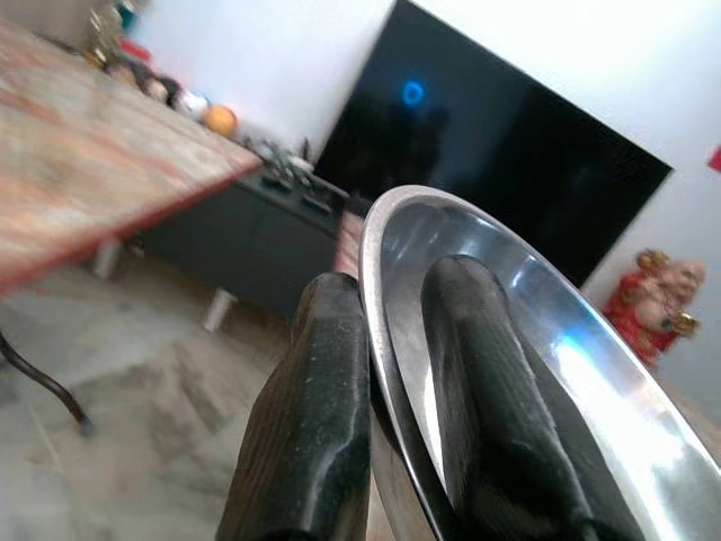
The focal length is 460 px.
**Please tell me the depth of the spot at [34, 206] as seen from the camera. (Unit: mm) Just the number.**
397

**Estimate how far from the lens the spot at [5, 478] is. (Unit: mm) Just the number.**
864

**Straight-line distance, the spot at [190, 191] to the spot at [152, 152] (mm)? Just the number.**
117

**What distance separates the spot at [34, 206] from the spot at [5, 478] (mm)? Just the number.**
758

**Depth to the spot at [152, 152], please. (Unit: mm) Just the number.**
672

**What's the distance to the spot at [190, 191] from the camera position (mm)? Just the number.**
617

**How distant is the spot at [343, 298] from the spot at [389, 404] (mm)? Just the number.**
22

